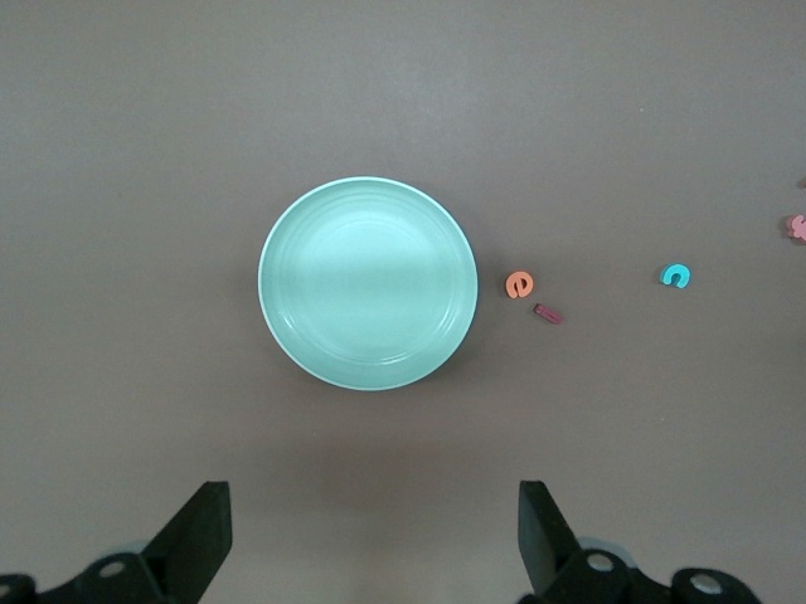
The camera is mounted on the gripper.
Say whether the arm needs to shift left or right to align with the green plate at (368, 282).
left
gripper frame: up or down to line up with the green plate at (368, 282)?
up
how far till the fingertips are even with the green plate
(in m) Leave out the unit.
0.302
